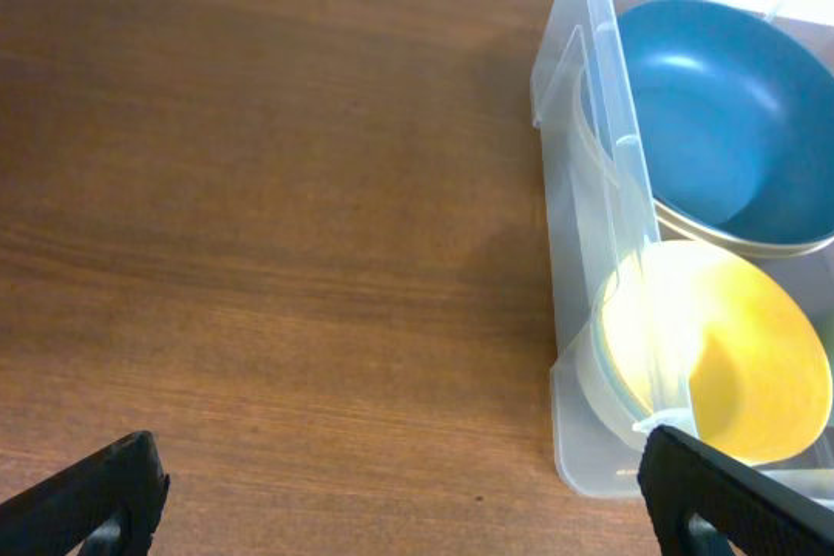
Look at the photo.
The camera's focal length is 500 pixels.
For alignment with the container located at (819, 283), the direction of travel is right.
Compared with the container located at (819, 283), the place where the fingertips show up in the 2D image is lower.
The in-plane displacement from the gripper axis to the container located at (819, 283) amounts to 31.1 centimetres to the right and 9.5 centimetres down.
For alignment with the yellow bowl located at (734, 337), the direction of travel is right.
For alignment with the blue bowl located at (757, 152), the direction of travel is right.
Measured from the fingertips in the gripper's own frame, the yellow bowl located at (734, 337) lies 19.5 centimetres to the right, 8.9 centimetres down and 18.0 centimetres forward.
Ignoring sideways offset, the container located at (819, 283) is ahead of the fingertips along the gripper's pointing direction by 26.5 centimetres.
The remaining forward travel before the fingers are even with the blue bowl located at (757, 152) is 31.6 centimetres.
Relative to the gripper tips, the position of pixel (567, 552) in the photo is lower.
